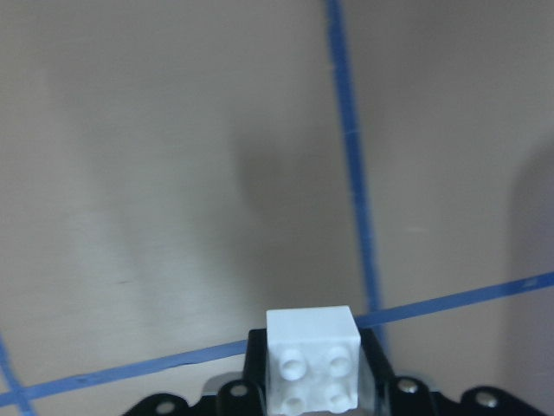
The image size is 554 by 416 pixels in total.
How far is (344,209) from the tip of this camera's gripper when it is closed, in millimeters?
111

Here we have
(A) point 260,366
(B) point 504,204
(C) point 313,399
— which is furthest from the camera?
(B) point 504,204

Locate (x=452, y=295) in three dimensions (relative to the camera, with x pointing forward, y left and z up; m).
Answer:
(0.269, -0.116, -0.057)

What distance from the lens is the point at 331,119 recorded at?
0.775ft

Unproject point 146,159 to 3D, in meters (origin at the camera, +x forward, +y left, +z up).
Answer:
(0.238, 0.079, 0.030)

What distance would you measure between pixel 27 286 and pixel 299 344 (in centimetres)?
20.5

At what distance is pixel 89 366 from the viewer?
273mm

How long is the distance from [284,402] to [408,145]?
7.05 inches

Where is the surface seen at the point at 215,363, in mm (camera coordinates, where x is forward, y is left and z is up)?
(276, 44, -106)

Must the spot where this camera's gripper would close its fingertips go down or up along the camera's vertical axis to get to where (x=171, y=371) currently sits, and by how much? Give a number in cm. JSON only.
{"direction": "down", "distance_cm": 5.4}

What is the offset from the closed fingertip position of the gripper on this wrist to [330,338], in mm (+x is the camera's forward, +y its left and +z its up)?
(-21, -5, 13)

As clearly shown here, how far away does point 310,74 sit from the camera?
0.752 ft

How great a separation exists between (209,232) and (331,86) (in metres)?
0.115

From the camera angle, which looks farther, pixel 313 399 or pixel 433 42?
pixel 433 42

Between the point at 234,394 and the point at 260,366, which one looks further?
the point at 260,366

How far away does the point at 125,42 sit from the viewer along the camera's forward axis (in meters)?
0.221

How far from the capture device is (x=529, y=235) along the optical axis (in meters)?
0.259

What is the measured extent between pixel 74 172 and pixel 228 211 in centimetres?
9.4

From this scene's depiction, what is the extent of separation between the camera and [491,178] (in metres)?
0.249

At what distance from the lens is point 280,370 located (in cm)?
13.8

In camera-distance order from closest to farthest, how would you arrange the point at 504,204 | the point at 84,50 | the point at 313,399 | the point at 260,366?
the point at 313,399 → the point at 260,366 → the point at 84,50 → the point at 504,204

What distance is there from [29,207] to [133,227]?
6.3 centimetres

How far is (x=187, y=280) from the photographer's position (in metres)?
0.259

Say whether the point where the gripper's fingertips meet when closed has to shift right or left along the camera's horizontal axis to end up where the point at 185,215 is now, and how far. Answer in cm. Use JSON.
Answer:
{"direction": "left", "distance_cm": 7.0}

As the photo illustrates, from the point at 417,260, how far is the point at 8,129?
0.856 feet

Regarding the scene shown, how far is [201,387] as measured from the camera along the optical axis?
0.920ft
